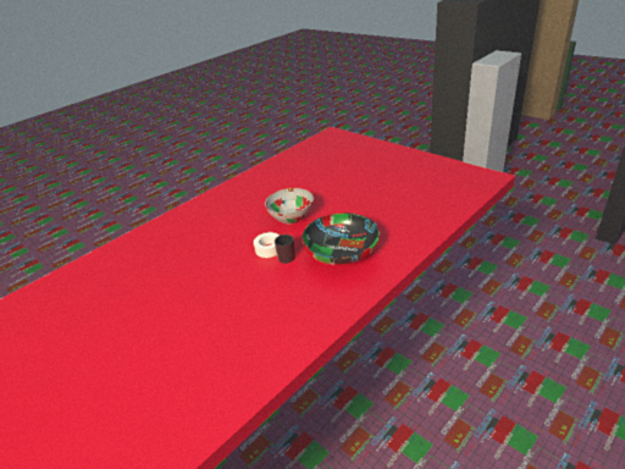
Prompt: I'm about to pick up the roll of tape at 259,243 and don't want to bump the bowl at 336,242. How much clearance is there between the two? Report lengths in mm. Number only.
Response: 43

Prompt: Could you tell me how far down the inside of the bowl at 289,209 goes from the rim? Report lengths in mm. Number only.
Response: 35

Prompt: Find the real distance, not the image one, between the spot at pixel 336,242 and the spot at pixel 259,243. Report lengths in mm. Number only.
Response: 139

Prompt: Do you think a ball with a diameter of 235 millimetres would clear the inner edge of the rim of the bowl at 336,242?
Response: no

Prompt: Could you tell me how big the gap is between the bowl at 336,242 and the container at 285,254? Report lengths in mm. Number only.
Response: 14

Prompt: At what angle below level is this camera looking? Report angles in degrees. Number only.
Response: 35

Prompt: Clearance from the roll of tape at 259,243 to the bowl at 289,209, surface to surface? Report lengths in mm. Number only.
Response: 39

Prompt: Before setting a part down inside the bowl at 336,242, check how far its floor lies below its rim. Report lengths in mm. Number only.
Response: 31

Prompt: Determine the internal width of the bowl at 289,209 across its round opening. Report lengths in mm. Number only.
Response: 91

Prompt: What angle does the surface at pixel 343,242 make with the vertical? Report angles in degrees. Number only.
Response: 89

